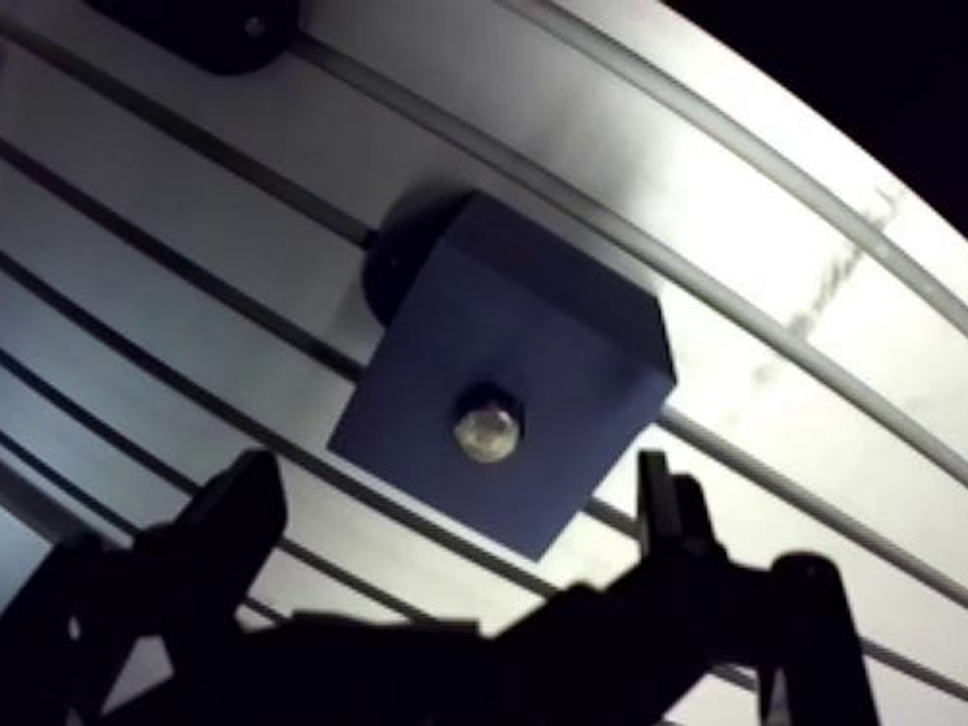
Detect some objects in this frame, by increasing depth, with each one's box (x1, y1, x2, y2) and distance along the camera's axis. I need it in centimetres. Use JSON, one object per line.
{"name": "blue box", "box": [330, 195, 674, 558], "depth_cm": 18.8}
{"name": "silver bolt", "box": [454, 404, 522, 463], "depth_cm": 19.7}
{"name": "black plastic part", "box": [361, 193, 471, 326], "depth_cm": 24.4}

